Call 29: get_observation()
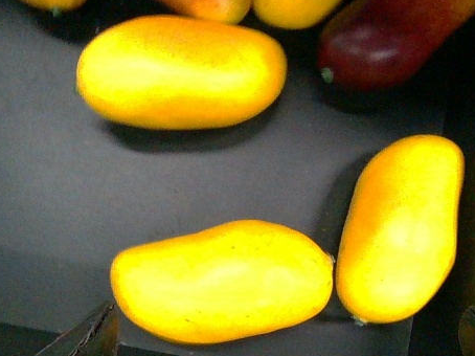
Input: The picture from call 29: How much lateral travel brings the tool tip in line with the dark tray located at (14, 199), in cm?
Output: About 15.0 centimeters left.
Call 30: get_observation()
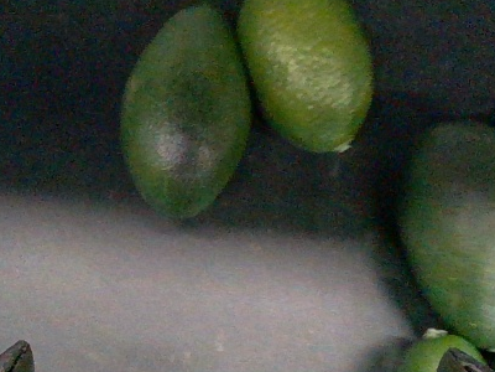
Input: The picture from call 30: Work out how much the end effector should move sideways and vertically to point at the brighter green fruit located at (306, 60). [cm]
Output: 3.9 centimeters right and 3.6 centimeters up in the end effector's frame.
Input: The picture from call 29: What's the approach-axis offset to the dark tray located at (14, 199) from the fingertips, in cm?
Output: It's 14.3 centimeters.
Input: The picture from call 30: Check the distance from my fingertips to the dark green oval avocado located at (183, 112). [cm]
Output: Estimated at 13.1 centimeters.
